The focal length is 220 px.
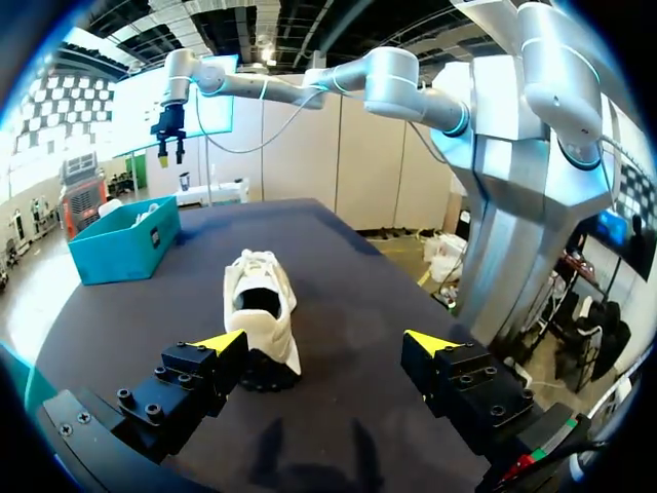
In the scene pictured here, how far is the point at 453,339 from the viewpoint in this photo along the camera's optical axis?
0.316 m

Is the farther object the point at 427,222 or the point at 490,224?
the point at 427,222

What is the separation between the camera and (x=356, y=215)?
100.19 inches

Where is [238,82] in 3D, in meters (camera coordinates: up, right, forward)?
(0.562, -0.294, 0.517)

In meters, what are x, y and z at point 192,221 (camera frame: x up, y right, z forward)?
(0.128, -0.573, 0.794)

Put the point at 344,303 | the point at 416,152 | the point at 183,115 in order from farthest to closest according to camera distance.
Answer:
the point at 416,152
the point at 183,115
the point at 344,303

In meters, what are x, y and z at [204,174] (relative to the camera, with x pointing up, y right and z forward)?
(0.840, -1.327, 1.989)

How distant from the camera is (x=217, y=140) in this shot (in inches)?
72.87

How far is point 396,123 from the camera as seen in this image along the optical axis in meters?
2.070

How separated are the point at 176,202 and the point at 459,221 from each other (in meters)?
2.759

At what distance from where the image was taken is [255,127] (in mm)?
1892

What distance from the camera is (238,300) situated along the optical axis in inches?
10.62

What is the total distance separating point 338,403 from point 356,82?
69.2cm

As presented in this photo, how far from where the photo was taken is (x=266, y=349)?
209 mm

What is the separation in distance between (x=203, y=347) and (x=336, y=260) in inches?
19.40

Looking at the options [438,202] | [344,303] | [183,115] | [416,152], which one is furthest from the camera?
[438,202]

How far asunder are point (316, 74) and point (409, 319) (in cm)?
80.6

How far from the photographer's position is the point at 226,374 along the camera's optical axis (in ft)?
0.263

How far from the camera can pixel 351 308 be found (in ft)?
1.301

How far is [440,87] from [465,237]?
7.282 ft

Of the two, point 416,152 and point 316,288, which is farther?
point 416,152

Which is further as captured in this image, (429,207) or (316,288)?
(429,207)

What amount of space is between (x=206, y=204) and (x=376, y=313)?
1.906m
